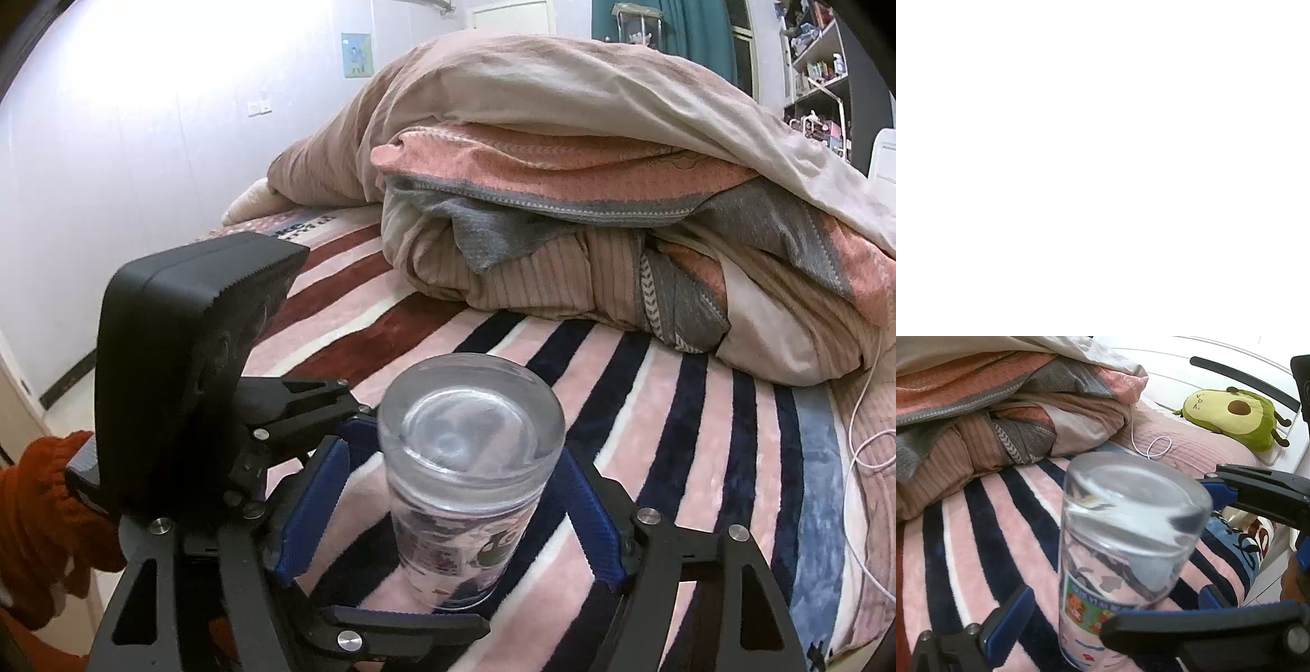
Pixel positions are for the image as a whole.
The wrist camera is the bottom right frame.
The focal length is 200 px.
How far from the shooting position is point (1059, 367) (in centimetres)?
30.4

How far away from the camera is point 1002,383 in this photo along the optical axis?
0.252 m

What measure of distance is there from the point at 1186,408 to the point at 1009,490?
27.60 inches

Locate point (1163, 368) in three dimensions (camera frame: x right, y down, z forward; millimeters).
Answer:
(292, -722, 833)

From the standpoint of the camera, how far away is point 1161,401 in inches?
34.89

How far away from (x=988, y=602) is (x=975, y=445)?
242 millimetres

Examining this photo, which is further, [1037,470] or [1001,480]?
[1037,470]

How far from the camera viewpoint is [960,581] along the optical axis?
0.145 m

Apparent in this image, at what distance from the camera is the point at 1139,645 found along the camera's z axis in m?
0.045

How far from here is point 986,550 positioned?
18.3 centimetres

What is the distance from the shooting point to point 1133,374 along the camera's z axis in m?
0.463

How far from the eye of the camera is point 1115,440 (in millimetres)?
535

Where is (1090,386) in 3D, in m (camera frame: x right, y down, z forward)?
(-0.030, -0.241, 0.356)

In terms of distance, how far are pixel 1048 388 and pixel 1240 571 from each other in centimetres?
44.8

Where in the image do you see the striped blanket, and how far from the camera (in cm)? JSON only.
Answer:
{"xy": [965, 555], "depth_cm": 16.9}

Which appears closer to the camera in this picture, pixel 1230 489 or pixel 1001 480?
pixel 1230 489

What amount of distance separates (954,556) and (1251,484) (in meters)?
0.263

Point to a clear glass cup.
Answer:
[1118,555]

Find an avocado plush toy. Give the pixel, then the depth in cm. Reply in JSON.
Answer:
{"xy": [1232, 415], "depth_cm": 51.0}

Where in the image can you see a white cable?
(1157, 445)
